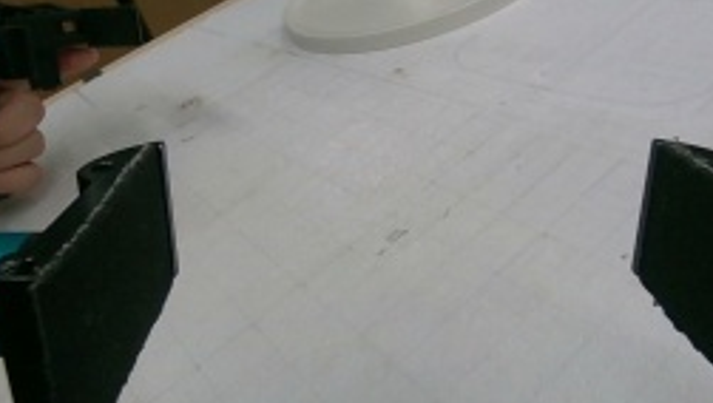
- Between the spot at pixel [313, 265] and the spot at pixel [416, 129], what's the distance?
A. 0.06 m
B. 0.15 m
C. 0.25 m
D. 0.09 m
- D
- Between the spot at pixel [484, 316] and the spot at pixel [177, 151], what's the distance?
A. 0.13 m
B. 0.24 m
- B
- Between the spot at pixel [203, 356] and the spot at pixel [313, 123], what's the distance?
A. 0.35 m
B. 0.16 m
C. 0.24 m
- B
